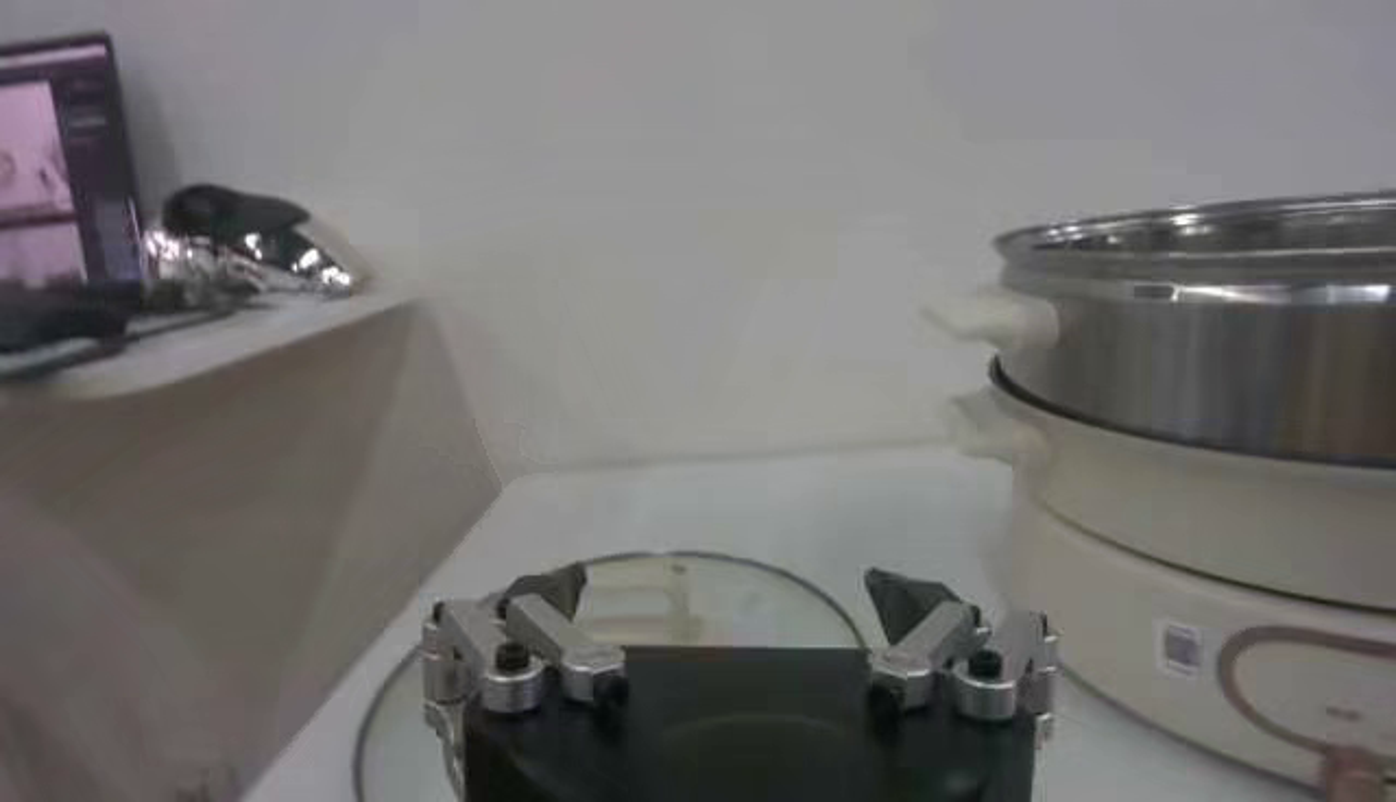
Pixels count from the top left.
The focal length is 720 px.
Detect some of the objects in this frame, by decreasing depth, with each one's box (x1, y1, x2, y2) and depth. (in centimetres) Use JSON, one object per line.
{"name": "black and silver object", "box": [146, 185, 369, 307], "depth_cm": 66.4}
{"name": "glass pot lid", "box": [353, 551, 864, 802], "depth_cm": 47.7}
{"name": "white electric cooker", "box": [927, 194, 1396, 798], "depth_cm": 27.3}
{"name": "stainless steel steamer pot", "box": [947, 192, 1396, 466], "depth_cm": 24.9}

